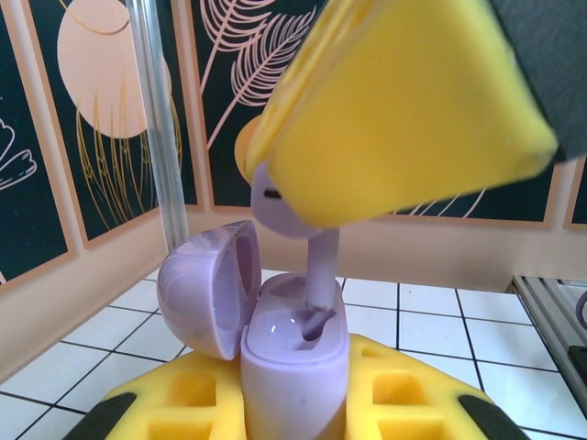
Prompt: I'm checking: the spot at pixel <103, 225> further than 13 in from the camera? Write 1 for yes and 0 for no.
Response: 1

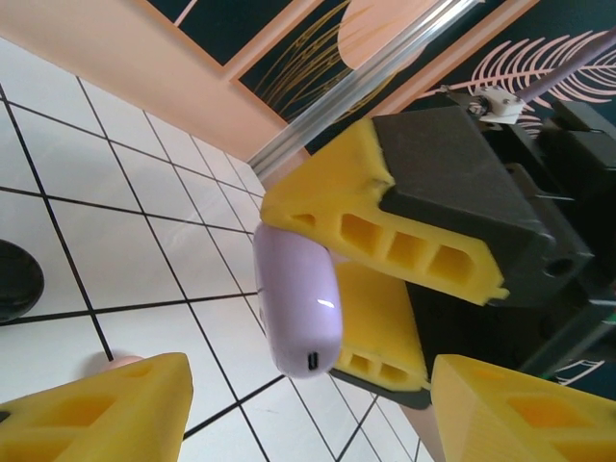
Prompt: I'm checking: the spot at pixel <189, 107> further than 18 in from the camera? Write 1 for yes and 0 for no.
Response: 1

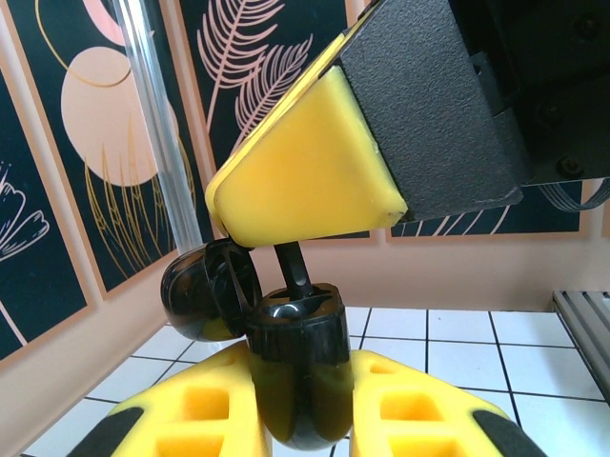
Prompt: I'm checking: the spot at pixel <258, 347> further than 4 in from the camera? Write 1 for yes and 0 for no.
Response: 0

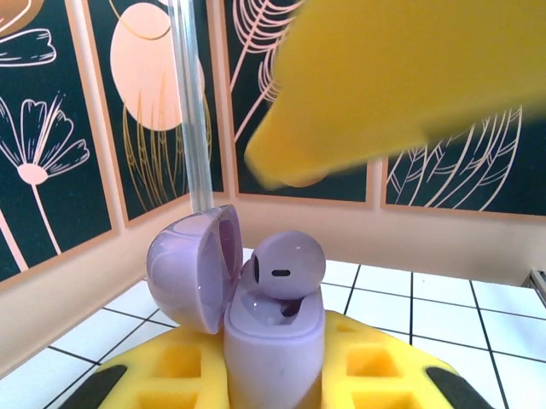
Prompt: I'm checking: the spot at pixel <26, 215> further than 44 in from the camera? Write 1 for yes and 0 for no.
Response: 0

